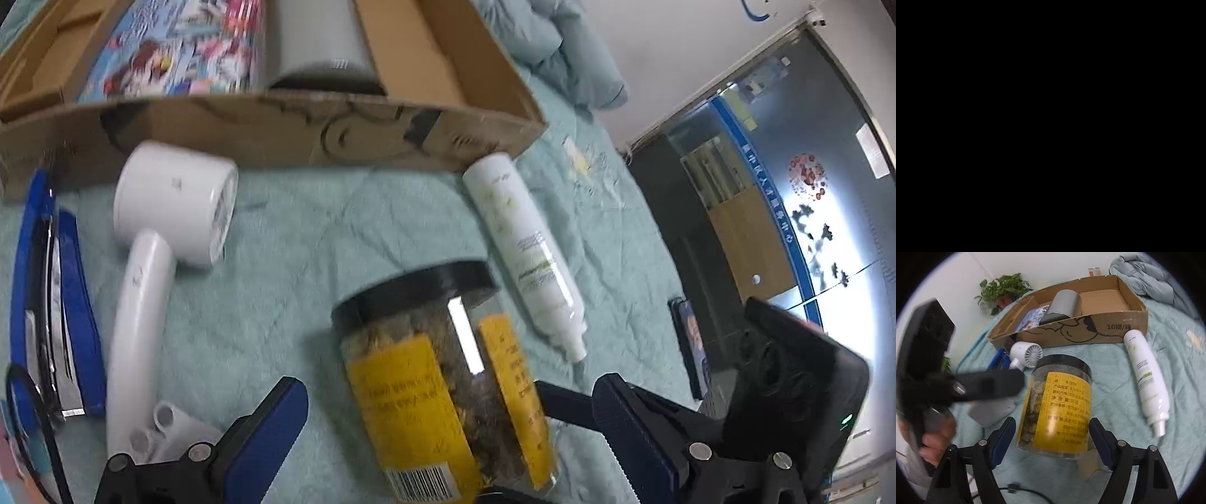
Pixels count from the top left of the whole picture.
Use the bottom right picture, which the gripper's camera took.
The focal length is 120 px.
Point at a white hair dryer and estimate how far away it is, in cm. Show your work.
Position in the image: (1027, 354)
Opposite edges: (1024, 367), (1027, 342)
Size in the image = √((1027 − 1024)² + (367 − 342)²) = 25 px
Actual size ≈ 5.0 cm
Depth = focal length × actual size ÷ size in the image = 120 × 5.0 ÷ 25 = 24.0 cm
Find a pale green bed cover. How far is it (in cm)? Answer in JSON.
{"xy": [1126, 407], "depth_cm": 13.9}
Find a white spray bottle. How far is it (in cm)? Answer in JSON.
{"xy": [1145, 378], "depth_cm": 11.5}
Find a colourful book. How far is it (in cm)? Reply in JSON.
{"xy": [1031, 317], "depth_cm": 33.0}
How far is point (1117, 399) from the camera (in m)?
0.150
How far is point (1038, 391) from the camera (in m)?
0.113
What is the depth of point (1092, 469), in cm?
10.5
